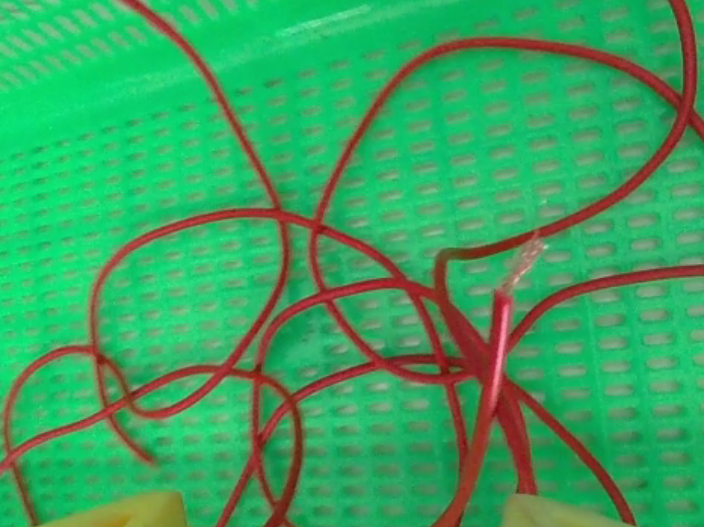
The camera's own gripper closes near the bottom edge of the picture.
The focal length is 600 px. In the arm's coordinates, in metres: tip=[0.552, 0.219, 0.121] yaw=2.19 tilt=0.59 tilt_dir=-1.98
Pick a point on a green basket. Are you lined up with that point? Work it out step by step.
Green basket: at (38, 147)
Spot straight below the gripper: (441, 431)
Offset right in the image: about -0.157 m
Offset up in the image: about 0.101 m
Image right, in the arm's axes = (cos(yaw), sin(yaw)) = (cos(2.19), sin(2.19)) = (-0.580, 0.814)
Image up, in the arm's axes = (-sin(yaw), cos(yaw)) = (-0.814, -0.580)
Move = offset right * image right + offset up * image up = -0.157 * (-0.580, 0.814) + 0.101 * (-0.814, -0.580) = (0.009, -0.186) m
Target = tip + move = (0.552, 0.219) + (0.009, -0.186) = (0.561, 0.033) m
Distance to move = sqrt(0.009^2 + (-0.186)^2) = 0.186 m
Lined up (within 0.02 m)? 0.186 >= 0.02, so no
